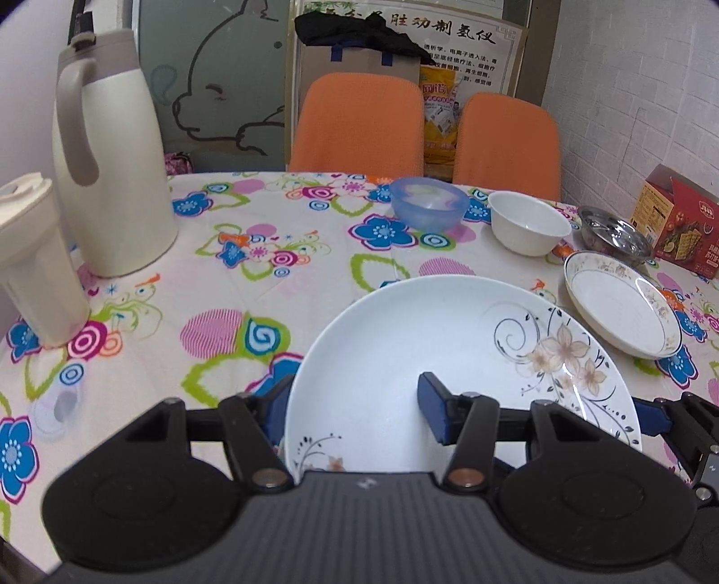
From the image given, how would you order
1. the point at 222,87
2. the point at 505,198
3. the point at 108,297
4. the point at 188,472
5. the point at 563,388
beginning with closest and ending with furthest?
the point at 188,472
the point at 563,388
the point at 108,297
the point at 505,198
the point at 222,87

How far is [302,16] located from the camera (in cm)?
86.7

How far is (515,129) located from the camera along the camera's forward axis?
0.858m

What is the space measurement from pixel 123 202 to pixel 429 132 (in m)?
1.154

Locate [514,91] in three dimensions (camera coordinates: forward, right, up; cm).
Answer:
(115.8, 62.3, 90.4)

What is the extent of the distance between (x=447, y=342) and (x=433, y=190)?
300 mm

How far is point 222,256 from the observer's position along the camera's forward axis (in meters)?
0.329

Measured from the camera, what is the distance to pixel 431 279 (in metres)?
0.175

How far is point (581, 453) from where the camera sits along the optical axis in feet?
0.199

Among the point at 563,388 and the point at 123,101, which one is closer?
the point at 563,388

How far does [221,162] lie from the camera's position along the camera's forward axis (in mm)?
1392

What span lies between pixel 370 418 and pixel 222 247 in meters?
0.277

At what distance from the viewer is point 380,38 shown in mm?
887

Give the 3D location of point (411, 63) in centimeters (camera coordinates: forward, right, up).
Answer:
(96.5, 14.2, 83.1)

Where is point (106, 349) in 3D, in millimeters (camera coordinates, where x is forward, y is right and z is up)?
(218, -227, -44)

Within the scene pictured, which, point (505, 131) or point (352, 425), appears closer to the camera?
point (352, 425)

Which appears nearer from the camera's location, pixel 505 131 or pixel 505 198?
pixel 505 198

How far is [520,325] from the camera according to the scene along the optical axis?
17.7 cm

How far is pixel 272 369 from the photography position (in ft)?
0.760

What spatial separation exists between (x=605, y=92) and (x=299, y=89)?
1089mm

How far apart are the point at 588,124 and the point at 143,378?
133.9 centimetres

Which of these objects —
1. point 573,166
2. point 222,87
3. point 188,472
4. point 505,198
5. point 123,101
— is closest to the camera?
point 188,472

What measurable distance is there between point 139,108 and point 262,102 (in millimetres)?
1236
